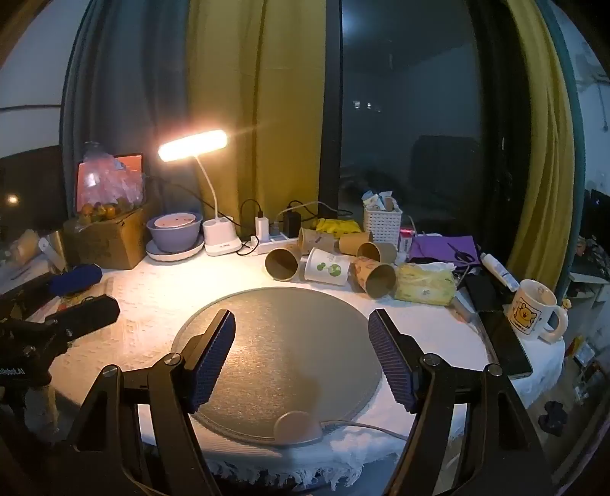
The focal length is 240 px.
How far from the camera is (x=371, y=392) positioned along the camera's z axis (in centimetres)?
24.3

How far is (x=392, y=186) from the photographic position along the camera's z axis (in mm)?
792

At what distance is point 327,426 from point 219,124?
632 mm

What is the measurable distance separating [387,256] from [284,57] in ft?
1.826

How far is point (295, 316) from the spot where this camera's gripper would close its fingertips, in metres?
0.267

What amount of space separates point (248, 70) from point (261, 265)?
518mm

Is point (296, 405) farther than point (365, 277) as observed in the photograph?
No

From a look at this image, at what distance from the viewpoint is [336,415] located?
0.215 m

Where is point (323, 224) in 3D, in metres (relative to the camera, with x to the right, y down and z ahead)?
(0.058, -0.070, 0.646)

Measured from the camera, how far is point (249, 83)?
496mm

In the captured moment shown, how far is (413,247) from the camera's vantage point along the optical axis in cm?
57.4

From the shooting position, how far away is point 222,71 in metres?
0.434

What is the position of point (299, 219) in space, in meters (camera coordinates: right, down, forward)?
(-0.006, -0.084, 0.635)

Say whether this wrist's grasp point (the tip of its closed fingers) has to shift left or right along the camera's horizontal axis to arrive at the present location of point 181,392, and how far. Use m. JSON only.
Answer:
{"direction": "left", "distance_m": 0.041}

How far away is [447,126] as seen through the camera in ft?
2.449

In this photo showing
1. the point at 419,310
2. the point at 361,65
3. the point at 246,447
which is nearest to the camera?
the point at 246,447

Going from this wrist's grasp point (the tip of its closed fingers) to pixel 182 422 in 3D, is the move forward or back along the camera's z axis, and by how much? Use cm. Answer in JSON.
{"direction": "back", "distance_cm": 8.5}

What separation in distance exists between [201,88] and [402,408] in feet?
2.428

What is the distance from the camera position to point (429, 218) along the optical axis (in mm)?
901

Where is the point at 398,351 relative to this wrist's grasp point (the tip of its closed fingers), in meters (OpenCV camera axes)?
(0.035, 0.002, -0.052)

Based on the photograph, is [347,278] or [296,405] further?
[347,278]

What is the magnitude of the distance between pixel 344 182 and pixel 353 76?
1.196 ft

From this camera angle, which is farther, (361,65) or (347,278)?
(361,65)

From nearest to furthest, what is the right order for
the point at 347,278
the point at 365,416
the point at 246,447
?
the point at 246,447
the point at 365,416
the point at 347,278

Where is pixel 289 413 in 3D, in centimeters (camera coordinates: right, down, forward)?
(-1.3, 17.6, 20.9)

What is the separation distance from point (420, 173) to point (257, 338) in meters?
0.832

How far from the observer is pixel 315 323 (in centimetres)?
36.6
